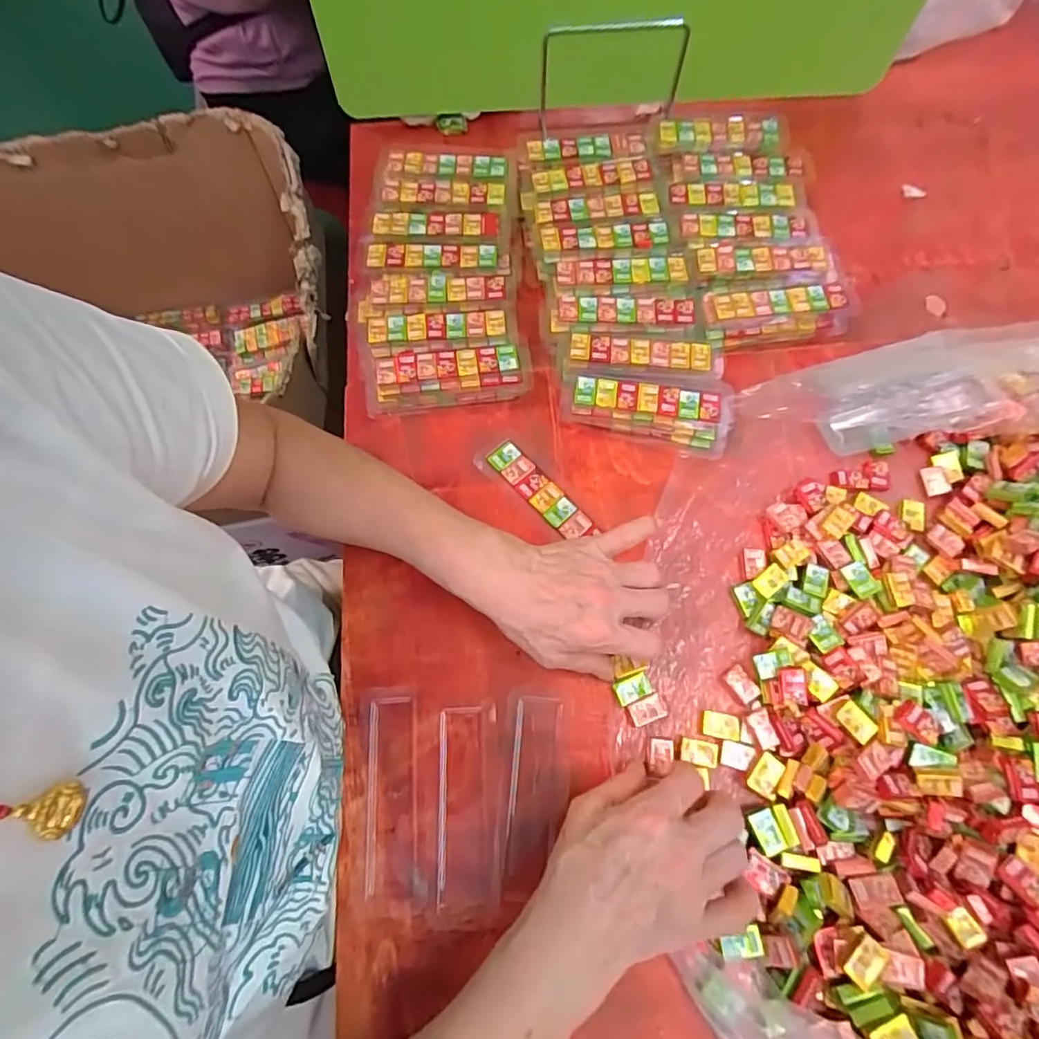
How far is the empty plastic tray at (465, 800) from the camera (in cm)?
37.9
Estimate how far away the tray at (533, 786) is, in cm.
38.3
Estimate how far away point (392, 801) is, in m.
0.376
